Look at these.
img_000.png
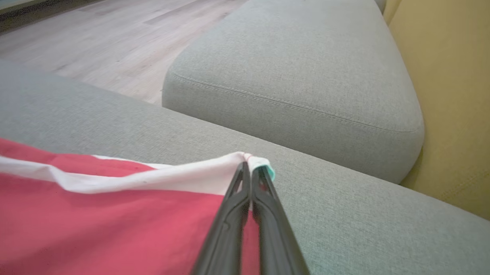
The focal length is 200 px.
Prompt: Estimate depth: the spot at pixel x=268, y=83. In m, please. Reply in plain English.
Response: The distance from the camera to the spot at pixel x=268, y=83 is 0.395 metres.

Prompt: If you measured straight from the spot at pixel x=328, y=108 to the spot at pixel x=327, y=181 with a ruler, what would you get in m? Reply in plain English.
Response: The Euclidean distance from the spot at pixel x=328, y=108 to the spot at pixel x=327, y=181 measures 0.175 metres.

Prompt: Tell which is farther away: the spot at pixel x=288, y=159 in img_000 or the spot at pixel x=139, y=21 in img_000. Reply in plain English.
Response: Of the spot at pixel x=288, y=159 in img_000 and the spot at pixel x=139, y=21 in img_000, the one farther from the camera is the spot at pixel x=139, y=21 in img_000.

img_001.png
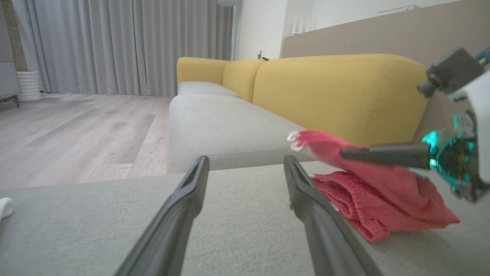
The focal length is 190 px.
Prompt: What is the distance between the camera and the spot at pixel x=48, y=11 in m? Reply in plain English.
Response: Relative to the camera, the spot at pixel x=48, y=11 sits at a depth of 2.515 metres.

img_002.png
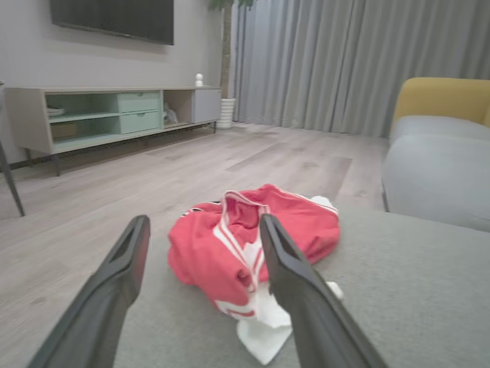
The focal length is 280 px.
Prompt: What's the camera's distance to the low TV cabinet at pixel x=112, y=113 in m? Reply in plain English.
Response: The low TV cabinet at pixel x=112, y=113 has a depth from the camera of 1.853 metres.

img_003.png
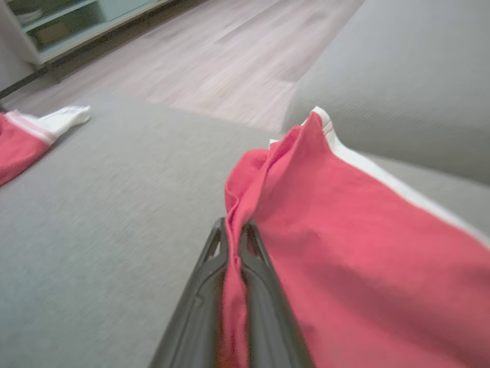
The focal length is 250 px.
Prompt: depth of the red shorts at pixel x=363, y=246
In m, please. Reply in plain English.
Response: Along the camera's viewing axis, the red shorts at pixel x=363, y=246 are 0.181 metres out.

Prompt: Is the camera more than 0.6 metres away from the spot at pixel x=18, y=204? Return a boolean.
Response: false

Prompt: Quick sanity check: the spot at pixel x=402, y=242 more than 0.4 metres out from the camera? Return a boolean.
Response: false

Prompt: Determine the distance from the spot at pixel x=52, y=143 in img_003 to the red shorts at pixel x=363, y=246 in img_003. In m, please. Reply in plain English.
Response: The vector from the spot at pixel x=52, y=143 in img_003 to the red shorts at pixel x=363, y=246 in img_003 has a length of 0.454 metres.

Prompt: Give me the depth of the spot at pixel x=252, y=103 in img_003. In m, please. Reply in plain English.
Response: Measured from the camera, the spot at pixel x=252, y=103 in img_003 is 1.101 metres away.

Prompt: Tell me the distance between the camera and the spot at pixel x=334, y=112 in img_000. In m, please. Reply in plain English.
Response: Looking through the camera, the spot at pixel x=334, y=112 in img_000 is about 0.352 metres away.

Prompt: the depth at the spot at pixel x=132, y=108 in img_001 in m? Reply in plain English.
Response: The range from the camera to the spot at pixel x=132, y=108 in img_001 is 2.334 metres.

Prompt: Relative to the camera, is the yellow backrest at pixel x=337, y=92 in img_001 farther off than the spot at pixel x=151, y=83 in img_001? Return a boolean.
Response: false

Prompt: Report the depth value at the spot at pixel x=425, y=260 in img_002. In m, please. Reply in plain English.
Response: From where the picture was taken, the spot at pixel x=425, y=260 in img_002 is about 0.344 metres away.

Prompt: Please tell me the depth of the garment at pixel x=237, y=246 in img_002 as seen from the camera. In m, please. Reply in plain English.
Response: The depth of the garment at pixel x=237, y=246 in img_002 is 0.243 metres.

